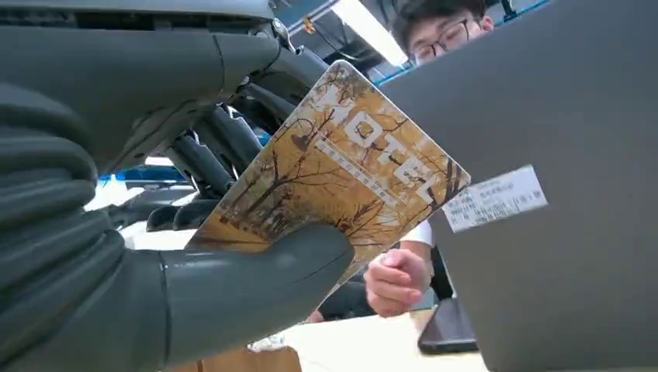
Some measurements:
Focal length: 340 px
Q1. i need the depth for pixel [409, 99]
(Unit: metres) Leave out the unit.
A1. 0.23

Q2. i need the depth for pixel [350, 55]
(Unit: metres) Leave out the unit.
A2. 3.51

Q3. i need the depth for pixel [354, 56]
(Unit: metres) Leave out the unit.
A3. 3.55

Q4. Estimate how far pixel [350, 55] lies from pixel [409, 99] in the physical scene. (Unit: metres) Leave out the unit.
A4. 3.56

